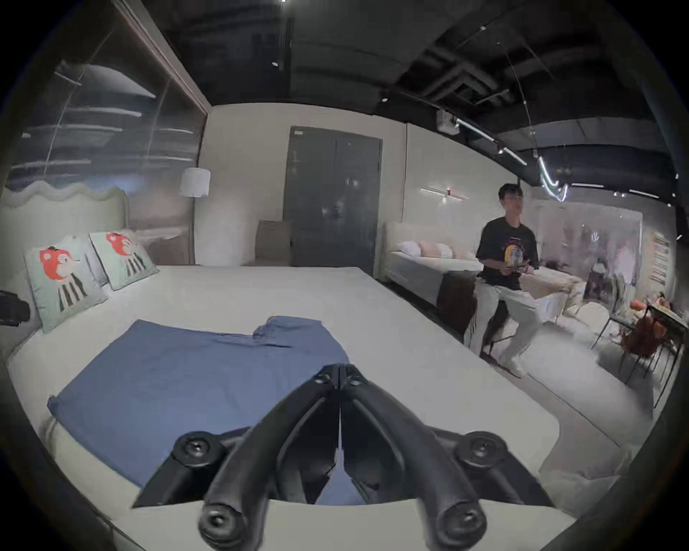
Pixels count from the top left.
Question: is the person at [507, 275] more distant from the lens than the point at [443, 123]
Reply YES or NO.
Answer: NO

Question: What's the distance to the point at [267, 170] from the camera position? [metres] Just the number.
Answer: 2.52

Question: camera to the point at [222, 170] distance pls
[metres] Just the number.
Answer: 2.34

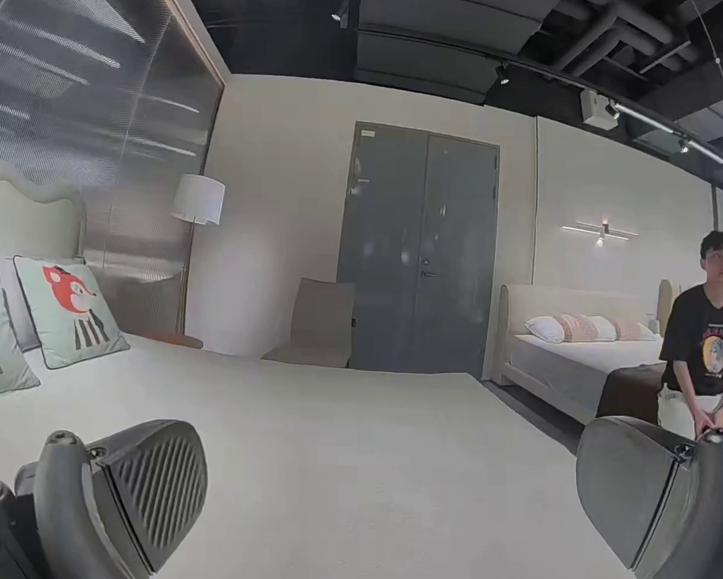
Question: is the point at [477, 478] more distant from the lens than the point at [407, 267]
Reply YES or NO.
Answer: NO

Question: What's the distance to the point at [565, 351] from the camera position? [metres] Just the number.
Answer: 2.09

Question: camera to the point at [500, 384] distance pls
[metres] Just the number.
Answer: 2.89

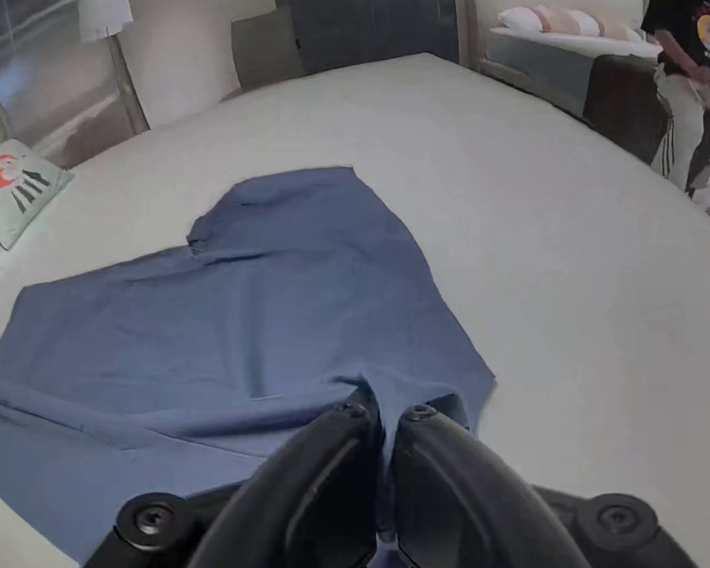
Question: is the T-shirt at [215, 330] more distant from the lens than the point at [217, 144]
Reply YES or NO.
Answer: NO

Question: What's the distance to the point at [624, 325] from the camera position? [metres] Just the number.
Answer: 0.17

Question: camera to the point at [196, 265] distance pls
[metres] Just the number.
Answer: 0.31

